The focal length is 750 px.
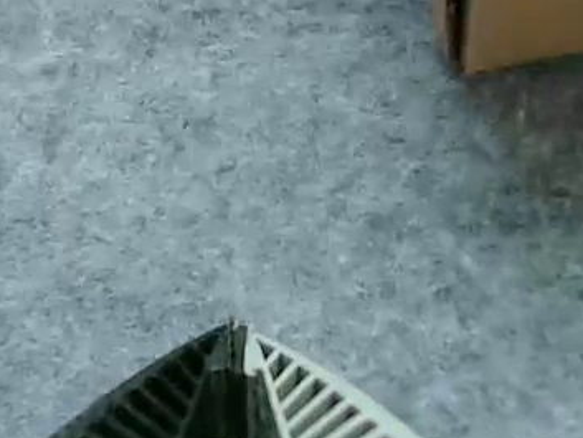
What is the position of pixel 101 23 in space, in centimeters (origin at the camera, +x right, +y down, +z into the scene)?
(-4.2, -4.3, 16.3)

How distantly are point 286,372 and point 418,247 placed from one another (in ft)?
0.123

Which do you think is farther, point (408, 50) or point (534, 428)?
point (408, 50)

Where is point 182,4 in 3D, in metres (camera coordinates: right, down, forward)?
(-0.023, -0.046, 0.161)

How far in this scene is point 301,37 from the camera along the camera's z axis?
0.154 meters

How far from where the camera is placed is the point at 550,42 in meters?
0.135

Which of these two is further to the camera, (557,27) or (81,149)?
(81,149)

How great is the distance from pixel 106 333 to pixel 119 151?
37mm

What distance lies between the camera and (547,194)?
13.7 centimetres

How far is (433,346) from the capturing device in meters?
0.133

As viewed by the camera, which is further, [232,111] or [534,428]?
[232,111]

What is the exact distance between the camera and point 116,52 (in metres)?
0.160

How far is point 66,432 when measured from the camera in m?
0.095

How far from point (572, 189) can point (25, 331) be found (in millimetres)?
107

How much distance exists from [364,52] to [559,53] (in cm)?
3.6

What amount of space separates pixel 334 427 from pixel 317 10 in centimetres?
8.7

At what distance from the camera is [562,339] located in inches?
5.10

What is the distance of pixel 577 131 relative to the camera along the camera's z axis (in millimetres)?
139

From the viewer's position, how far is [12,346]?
146 millimetres

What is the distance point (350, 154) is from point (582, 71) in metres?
0.045

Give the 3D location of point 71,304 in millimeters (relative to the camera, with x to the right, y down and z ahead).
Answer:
(-43, 17, 146)
